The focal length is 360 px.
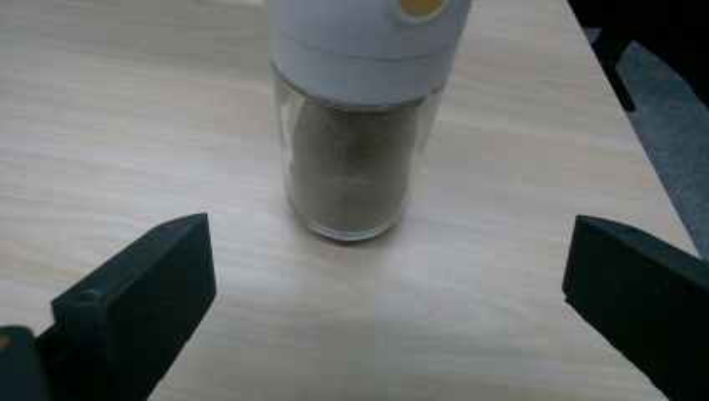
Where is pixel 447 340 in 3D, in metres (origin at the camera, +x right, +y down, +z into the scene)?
(0.037, 0.055, 0.144)

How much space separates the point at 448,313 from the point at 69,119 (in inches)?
8.91

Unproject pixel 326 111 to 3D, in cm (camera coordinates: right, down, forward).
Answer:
(-0.8, -2.7, 10.8)

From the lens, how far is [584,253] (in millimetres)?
86

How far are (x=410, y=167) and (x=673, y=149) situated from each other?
53.28 inches

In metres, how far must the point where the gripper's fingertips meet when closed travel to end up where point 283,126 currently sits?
0.050

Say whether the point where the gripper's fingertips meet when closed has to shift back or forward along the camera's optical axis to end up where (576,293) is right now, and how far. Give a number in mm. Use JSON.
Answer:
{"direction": "back", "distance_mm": 23}

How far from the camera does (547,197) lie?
0.195 m

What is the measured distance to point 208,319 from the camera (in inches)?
5.50

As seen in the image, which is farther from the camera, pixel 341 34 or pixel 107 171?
pixel 107 171

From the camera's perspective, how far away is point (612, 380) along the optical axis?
13.9 centimetres

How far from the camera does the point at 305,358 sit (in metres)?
0.135

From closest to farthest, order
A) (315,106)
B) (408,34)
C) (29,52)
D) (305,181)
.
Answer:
(408,34)
(315,106)
(305,181)
(29,52)

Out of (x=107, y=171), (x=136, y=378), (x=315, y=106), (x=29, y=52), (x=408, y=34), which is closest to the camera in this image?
(x=136, y=378)

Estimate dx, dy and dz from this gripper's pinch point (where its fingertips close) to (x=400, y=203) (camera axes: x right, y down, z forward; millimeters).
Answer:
(11, -8, 41)

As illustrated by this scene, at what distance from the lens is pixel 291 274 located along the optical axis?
0.155m

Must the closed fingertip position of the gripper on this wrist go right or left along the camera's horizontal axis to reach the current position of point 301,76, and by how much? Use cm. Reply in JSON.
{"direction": "left", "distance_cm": 2.3}

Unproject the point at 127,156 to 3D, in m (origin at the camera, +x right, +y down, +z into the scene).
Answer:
(-0.118, -0.024, 0.189)

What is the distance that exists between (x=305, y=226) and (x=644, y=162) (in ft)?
0.676

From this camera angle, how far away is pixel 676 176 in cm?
101.7

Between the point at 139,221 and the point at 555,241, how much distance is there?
198mm

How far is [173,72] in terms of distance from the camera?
9.40 inches

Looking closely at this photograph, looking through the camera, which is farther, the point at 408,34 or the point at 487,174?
the point at 487,174

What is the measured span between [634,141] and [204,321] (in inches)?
10.47

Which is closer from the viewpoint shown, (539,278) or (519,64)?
(539,278)

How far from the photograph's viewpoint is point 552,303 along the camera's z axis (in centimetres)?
15.7

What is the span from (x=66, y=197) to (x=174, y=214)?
0.172 feet
